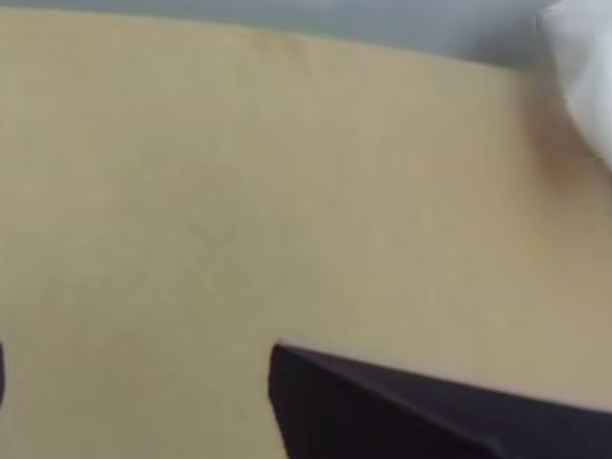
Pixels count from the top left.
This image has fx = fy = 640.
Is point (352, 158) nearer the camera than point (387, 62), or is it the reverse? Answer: point (352, 158)
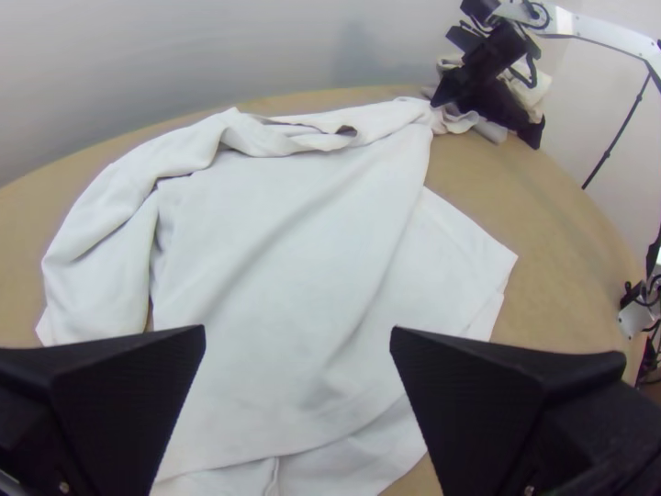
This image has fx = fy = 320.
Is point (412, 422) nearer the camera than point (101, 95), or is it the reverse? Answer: point (412, 422)
